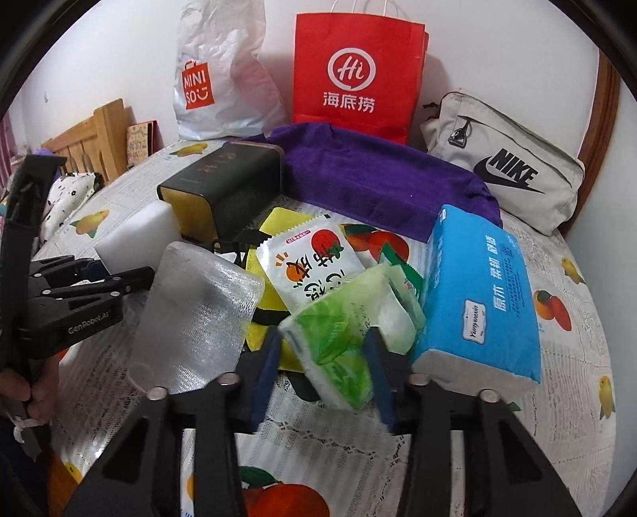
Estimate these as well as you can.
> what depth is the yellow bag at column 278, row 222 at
16.1 centimetres
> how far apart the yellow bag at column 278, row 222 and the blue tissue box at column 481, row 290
14.1 centimetres
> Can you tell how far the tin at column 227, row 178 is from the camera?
19.0 centimetres
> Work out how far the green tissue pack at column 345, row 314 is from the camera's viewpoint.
10.5 centimetres
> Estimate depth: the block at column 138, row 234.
16.2 centimetres
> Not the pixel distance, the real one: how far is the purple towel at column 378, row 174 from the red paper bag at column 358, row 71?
19.9 centimetres
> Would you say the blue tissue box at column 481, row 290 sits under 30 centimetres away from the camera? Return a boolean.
true
